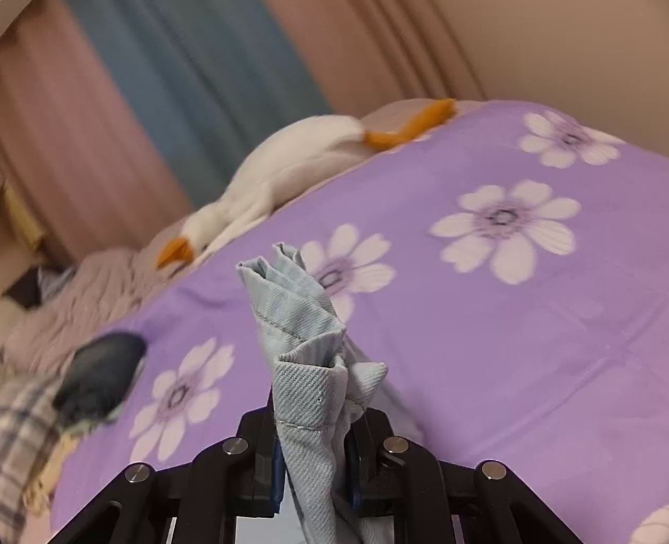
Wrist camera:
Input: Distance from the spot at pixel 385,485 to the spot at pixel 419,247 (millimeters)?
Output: 448 mm
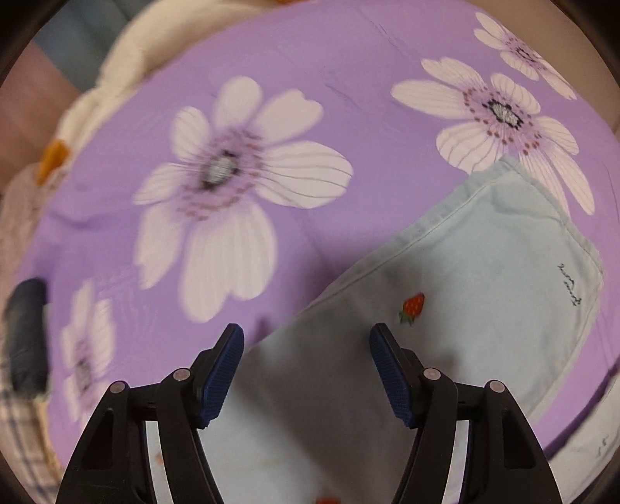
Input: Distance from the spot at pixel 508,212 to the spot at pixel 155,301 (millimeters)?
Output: 305 mm
